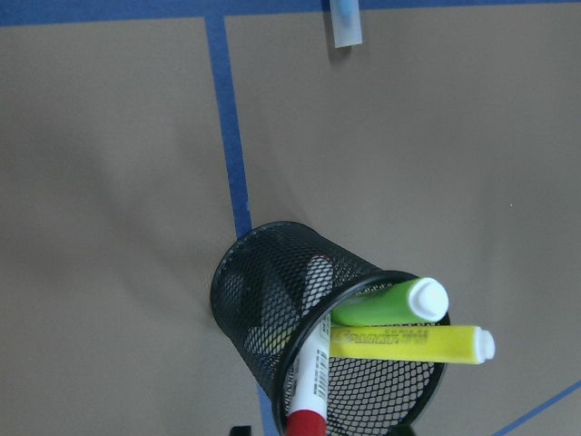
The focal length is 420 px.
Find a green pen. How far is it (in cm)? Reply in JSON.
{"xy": [414, 302], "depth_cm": 14.9}
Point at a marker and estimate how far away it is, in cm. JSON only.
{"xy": [447, 344], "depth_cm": 17.6}
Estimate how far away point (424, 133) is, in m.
0.28
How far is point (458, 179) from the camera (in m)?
0.31
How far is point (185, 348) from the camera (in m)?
0.24
